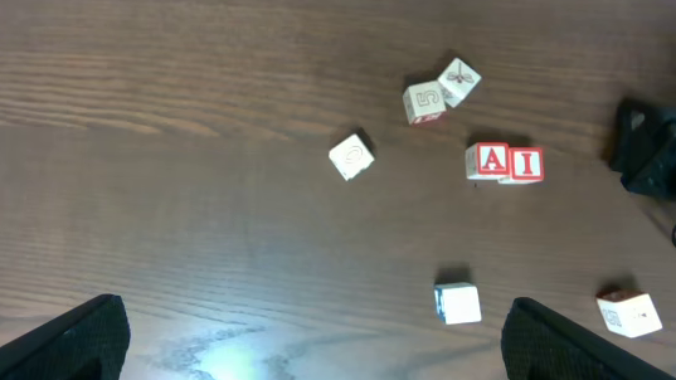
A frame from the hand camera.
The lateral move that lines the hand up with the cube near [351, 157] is 4 centimeters to the right.
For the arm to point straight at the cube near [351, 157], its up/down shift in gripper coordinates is 8 centimeters down.
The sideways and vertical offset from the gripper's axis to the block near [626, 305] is 27 centimeters to the right and 19 centimeters down.
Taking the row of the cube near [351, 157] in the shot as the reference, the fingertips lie below it.
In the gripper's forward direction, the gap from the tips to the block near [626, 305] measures 20 centimeters.
